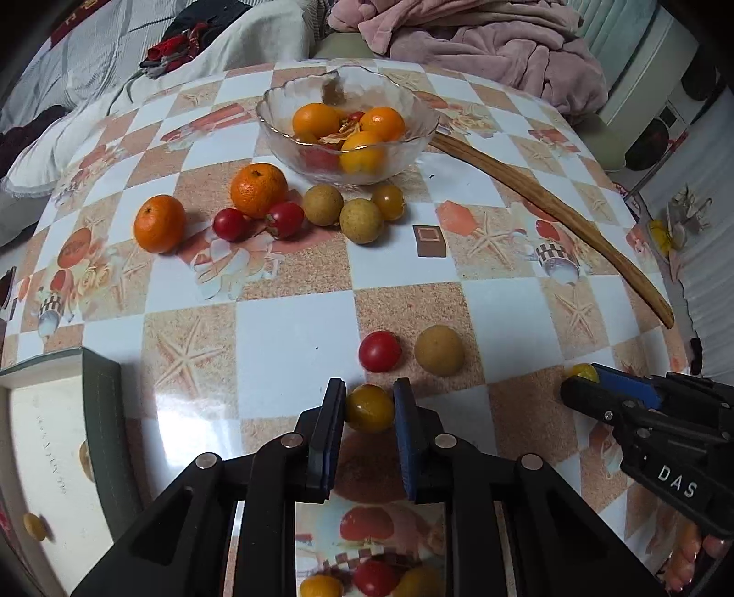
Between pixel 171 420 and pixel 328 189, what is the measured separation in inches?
6.17

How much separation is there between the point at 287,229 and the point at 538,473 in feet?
0.52

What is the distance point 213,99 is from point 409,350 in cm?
34.1

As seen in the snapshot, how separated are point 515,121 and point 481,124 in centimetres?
7.5

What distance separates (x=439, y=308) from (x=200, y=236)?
0.16 meters

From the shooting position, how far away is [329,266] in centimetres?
15.9

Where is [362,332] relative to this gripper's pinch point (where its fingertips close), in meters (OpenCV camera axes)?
(-0.003, -0.025, 0.017)

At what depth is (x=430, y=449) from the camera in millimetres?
72

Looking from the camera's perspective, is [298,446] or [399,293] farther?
[399,293]

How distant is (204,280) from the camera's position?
0.481 feet

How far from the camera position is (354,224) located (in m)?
0.15

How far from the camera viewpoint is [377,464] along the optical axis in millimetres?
123

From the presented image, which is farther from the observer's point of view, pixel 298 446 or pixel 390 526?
pixel 390 526

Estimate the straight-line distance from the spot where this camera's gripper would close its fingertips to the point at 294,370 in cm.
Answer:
3.8

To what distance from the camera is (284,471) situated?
0.06m

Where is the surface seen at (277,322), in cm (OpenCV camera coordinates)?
(-4.8, 0.5, 14.4)

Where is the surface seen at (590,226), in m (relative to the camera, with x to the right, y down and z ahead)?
(0.209, -0.083, 0.199)

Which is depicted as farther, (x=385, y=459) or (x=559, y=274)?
(x=559, y=274)

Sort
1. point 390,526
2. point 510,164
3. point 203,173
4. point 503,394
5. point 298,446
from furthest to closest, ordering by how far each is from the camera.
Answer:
point 510,164
point 203,173
point 503,394
point 390,526
point 298,446

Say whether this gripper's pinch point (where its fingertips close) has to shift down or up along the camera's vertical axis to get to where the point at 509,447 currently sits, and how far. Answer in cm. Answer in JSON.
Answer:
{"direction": "down", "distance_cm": 4.0}

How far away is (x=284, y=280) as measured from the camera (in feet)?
0.50

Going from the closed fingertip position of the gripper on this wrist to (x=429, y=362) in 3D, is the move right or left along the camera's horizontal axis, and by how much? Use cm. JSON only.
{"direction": "right", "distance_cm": 2.8}

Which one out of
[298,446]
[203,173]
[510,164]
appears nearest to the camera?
[298,446]

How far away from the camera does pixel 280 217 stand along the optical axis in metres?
0.15

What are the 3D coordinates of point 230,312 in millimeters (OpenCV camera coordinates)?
(-76, -1, 142)

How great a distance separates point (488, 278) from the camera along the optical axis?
0.17m

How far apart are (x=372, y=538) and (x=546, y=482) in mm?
99
